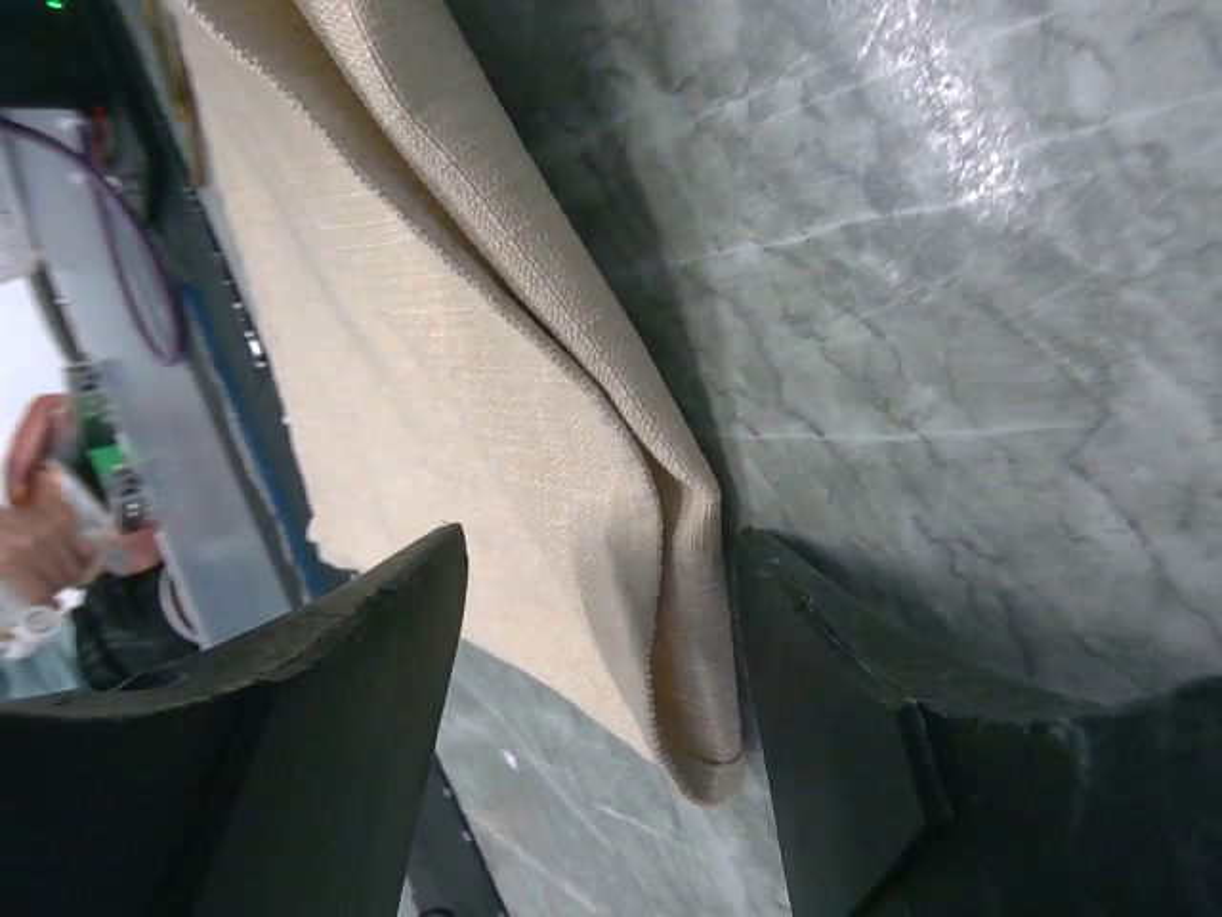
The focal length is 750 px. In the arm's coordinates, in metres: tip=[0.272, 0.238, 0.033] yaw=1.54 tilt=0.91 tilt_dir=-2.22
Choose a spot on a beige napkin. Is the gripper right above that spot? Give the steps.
Beige napkin: pixel (468, 381)
Spot straight below the gripper: (635, 530)
Error right in the picture ≈ -0.066 m
Error up in the picture ≈ 0.016 m
Picture right, in the arm's axes = (cos(yaw), sin(yaw)) = (cos(1.54), sin(1.54)) = (0.031, 1.000)
Picture up, in the arm's axes = (-sin(yaw), cos(yaw)) = (-1.000, 0.031)
Move = error right × picture right + error up × picture up = -0.066 × (0.031, 1.000) + 0.016 × (-1.000, 0.031) = (-0.018, -0.066) m
New position = tip + move = (0.272, 0.238) + (-0.018, -0.066) = (0.254, 0.172) m
Length of the move = √((-0.018)² + (-0.066)²) = 0.068 m
Lined up (within 0.02 m)? 0.068 ≥ 0.02, so no
